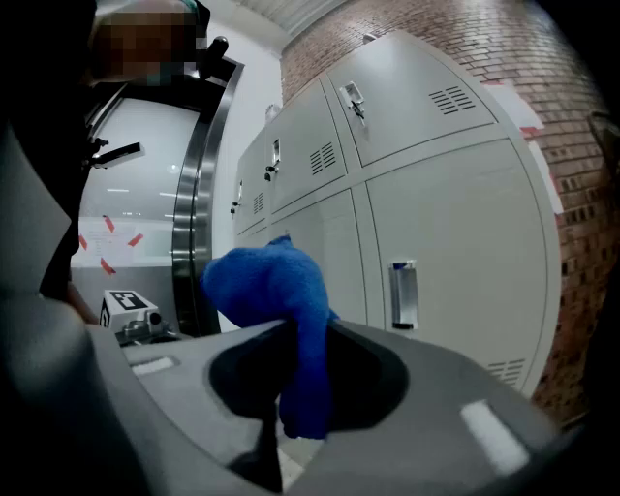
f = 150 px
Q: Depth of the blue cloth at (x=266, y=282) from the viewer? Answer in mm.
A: 97
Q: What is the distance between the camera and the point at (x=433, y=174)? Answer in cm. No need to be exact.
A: 17
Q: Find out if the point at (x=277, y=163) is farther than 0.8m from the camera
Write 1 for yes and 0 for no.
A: 0
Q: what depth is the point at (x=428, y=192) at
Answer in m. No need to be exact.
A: 0.17
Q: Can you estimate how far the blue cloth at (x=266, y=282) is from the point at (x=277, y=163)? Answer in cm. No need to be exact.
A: 45
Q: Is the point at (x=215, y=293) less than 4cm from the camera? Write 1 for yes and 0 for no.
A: 0
